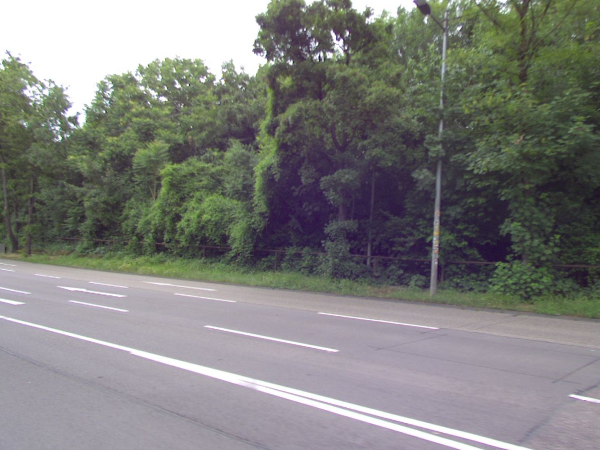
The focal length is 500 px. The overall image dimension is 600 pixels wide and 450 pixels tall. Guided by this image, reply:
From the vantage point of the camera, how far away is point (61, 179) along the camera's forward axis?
110 ft

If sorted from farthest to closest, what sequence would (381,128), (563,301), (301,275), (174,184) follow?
1. (174,184)
2. (301,275)
3. (381,128)
4. (563,301)

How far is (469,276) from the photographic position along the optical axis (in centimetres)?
1453

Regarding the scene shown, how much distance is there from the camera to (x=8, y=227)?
47.6 meters

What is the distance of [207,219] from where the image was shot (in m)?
22.7

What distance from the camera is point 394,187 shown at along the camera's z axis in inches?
728

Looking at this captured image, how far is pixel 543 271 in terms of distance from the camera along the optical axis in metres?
12.3

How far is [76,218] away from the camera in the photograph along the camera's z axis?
34410mm

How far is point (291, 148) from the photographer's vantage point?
19.2 meters

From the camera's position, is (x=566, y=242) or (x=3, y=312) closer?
(x=3, y=312)

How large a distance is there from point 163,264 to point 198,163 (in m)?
5.53

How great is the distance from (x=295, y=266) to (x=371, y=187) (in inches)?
177

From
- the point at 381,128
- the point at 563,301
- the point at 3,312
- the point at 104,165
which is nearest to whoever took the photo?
the point at 3,312

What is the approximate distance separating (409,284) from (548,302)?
16.4 ft

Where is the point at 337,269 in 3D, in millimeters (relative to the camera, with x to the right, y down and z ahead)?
(1252, 1449, 16439)

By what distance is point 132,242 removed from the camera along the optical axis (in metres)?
28.7

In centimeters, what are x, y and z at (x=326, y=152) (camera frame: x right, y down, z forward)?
(93, -253, 1780)

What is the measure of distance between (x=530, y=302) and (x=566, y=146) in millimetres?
4226

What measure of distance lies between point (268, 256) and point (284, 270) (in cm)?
266

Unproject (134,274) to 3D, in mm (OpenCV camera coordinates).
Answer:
(-7541, 2203, 22714)

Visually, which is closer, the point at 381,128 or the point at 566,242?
the point at 566,242

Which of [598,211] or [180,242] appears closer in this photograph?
[598,211]

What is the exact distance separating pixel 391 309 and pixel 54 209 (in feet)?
109
